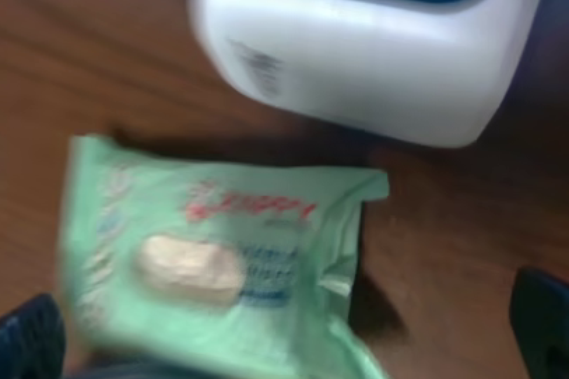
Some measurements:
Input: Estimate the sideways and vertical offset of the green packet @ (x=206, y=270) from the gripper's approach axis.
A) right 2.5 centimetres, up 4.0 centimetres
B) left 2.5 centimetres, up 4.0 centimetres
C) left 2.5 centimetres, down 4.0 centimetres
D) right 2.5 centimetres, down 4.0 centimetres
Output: C) left 2.5 centimetres, down 4.0 centimetres
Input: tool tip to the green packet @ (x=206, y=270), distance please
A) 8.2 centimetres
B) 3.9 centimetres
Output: A) 8.2 centimetres
